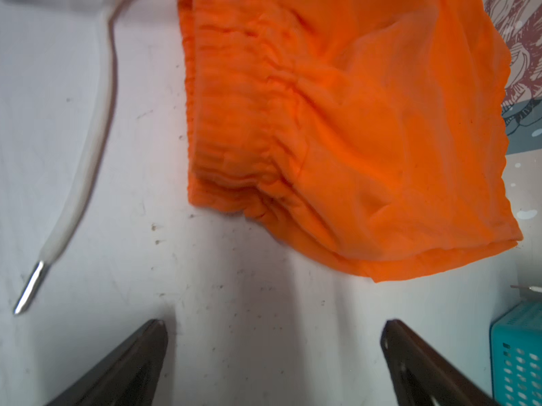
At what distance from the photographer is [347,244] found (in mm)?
131

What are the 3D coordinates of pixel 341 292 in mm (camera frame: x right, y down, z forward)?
(53, 63, 171)

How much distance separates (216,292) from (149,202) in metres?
0.05

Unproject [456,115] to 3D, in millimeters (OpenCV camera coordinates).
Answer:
(193, -85, 236)

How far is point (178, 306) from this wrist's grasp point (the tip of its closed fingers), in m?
0.05

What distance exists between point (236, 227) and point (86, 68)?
3.60 inches

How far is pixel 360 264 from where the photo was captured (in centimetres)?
16.6

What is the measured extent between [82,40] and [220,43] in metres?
0.06

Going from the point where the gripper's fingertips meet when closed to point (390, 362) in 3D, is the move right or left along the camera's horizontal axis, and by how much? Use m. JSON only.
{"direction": "right", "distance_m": 0.046}

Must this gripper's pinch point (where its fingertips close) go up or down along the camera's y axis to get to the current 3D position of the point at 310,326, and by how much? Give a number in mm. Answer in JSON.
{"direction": "down", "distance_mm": 28}

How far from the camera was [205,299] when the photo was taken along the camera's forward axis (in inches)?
4.55

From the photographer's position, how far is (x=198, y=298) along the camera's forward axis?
4.48 inches

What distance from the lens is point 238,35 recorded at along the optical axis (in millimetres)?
105

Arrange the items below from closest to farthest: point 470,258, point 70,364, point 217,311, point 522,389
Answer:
1. point 70,364
2. point 217,311
3. point 470,258
4. point 522,389

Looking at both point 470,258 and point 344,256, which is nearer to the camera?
point 344,256

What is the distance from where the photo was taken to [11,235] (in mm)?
80

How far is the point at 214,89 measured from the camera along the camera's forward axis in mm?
100

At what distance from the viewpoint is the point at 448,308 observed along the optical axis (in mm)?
276

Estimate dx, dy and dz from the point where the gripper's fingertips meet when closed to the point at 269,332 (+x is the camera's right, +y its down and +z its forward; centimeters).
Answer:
(-0.2, 2.2, 4.0)

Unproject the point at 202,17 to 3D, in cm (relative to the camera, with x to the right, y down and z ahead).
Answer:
(-3.1, -7.7, 10.1)

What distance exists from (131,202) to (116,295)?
0.04 m

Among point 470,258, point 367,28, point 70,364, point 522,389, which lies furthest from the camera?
point 522,389

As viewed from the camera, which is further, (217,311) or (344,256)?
(344,256)

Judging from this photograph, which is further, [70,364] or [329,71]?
[329,71]

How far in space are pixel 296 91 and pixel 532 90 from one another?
1.842 ft

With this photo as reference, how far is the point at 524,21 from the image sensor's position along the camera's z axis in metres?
0.38

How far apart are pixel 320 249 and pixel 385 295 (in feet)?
0.34
